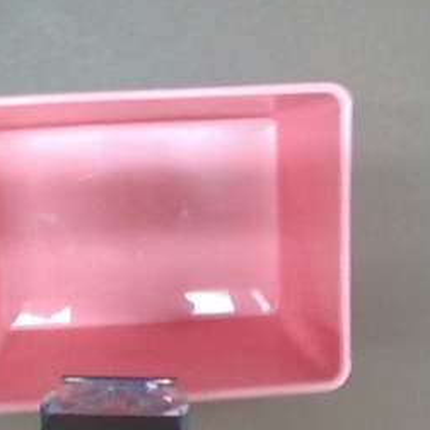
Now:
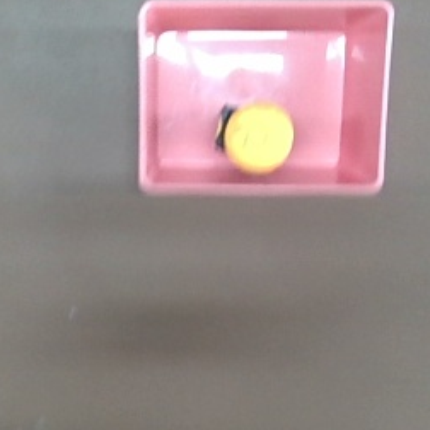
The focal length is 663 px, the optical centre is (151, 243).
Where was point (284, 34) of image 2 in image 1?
[181, 127]
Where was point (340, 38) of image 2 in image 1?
[269, 127]
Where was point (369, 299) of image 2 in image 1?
out of view
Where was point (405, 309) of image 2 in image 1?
out of view
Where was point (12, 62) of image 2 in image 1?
out of view
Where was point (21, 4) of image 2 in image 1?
out of view
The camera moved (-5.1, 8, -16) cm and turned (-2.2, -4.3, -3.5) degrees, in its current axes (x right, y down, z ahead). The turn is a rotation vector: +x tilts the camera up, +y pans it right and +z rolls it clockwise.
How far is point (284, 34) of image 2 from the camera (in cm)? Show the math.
In image 1: (181, 127)
Lens distortion: small
Corrected for the turn = (181, 127) rotated by (2.2, 4.3, 3.5) degrees = (239, 103)
Disparity in y = 103 - 34 = 69 px
Pixels from centre = 103 - 243 = -140 px
Depth = (focal length * move down - pixels from centre * move ahead) / disparity = (663 * 8 - (-140) * (-16)) / 69 = (5304 - 2240) / 69 = 3064 / 69 = 44.4 cm
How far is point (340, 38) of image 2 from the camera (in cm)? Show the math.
In image 1: (269, 127)
Lens distortion: small
Corrected for the turn = (269, 127) rotated by (2.2, 4.3, 3.5) degrees = (330, 108)
Disparity in y = 108 - 38 = 70 px
Pixels from centre = 108 - 243 = -135 px
Depth = (focal length * move down - pixels from centre * move ahead) / disparity = (663 * 8 - (-135) * (-16)) / 70 = (5304 - 2160) / 70 = 3144 / 70 = 44.9 cm
